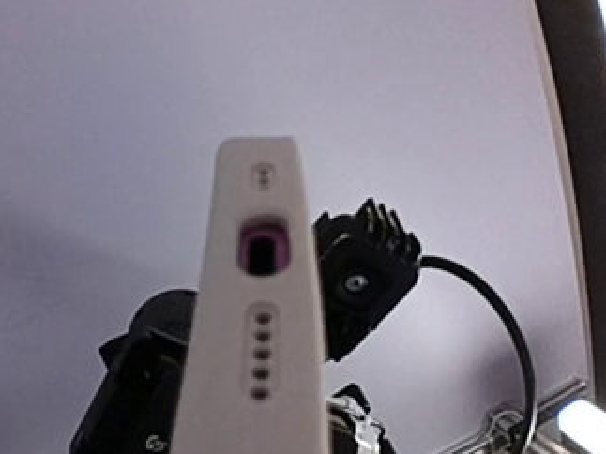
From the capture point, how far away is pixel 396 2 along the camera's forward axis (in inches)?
30.65

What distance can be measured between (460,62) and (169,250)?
45.3 centimetres

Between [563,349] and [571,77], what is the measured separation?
2.051m

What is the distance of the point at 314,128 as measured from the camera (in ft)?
2.540

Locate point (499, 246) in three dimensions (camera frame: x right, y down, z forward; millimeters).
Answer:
(287, 28, 905)

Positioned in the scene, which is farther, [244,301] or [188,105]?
[188,105]

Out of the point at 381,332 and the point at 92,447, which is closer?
the point at 92,447

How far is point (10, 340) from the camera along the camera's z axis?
2.283 ft

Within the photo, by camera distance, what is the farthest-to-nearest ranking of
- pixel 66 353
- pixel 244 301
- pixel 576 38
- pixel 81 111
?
1. pixel 576 38
2. pixel 66 353
3. pixel 81 111
4. pixel 244 301

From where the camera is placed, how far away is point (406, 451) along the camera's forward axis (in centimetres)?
92.4

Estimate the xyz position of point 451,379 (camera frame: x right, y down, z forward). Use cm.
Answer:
(22.4, 22.8, 92.7)

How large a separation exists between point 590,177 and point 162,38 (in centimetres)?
257.6

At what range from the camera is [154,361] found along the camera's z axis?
0.736ft

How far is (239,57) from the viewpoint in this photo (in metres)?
0.726

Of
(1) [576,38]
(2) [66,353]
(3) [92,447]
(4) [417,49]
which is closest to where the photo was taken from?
(3) [92,447]

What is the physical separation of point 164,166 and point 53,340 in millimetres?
248

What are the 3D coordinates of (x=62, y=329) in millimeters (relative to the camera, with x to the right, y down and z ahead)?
(-284, 122, 716)

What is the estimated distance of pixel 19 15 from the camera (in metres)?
0.632

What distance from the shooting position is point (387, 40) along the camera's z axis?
785 mm

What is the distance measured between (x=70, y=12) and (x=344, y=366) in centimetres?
56.9

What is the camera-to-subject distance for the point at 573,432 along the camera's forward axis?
2.636ft

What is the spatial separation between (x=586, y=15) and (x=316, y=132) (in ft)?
7.314

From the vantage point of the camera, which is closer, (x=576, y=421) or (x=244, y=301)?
(x=244, y=301)
